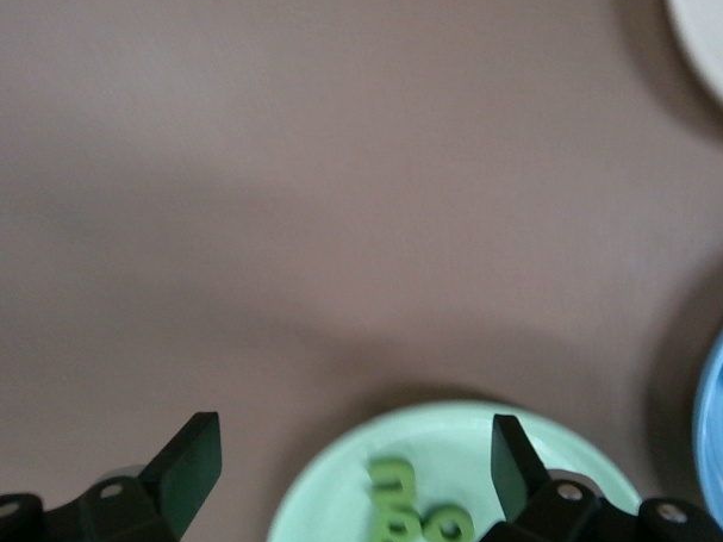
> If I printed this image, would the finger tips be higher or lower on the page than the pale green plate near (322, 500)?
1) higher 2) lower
1)
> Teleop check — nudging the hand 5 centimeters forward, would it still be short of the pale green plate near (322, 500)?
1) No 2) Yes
2)
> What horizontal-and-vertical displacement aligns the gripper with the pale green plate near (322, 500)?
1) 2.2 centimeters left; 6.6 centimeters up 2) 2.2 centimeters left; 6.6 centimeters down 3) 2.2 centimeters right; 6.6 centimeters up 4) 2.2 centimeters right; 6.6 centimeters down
2)
